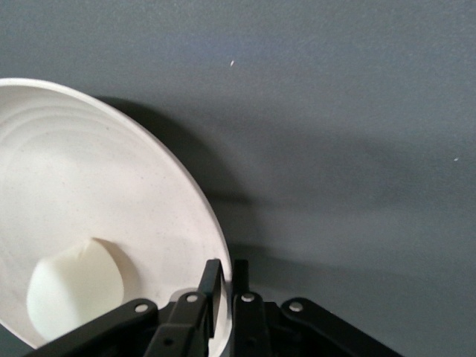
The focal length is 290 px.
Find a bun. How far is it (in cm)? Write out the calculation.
Location: (75, 285)
Edges: (26, 309), (116, 265)
Apparent size = √((116 − 26)² + (309 − 265)²) = 100 px
Actual size ≈ 5.9 cm
Depth = focal length × actual size ÷ apparent size = 290 × 5.9 ÷ 100 = 17.1 cm
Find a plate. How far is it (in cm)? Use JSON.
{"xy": [97, 178], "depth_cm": 16.3}
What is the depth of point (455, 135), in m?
0.127
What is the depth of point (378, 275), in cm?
16.0
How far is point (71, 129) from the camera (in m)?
0.150
